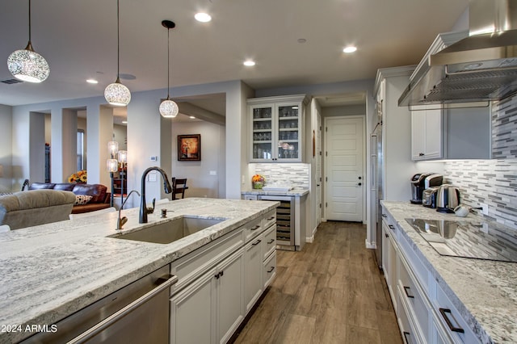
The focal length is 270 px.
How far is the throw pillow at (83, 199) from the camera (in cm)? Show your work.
Opposite edges: (75, 198), (92, 198)
Actual span ≈ 32.8 cm
Apparent span = 92 - 75 = 17 px
Depth = focal length * actual span / apparent span = 270 * 32.8 / 17 = 520.9 cm
